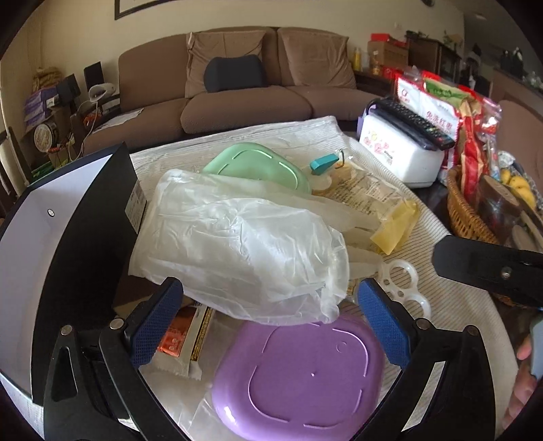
| point (370, 92) range from camera | 116.4cm |
| larger camera distance point (281, 241) or point (242, 88) | Point (242, 88) |
| deeper object, point (239, 375) vs point (297, 83) | Point (297, 83) |
| point (396, 348) depth | 6.0cm |
